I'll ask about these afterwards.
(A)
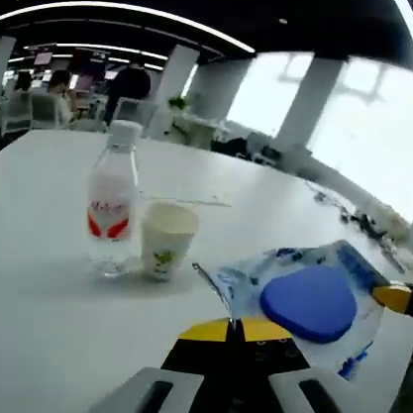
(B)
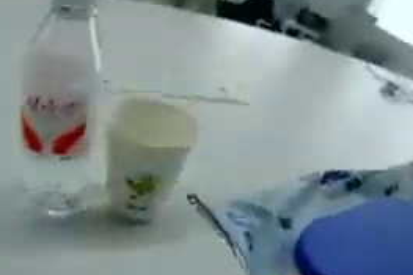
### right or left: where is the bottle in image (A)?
left

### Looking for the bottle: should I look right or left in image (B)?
left

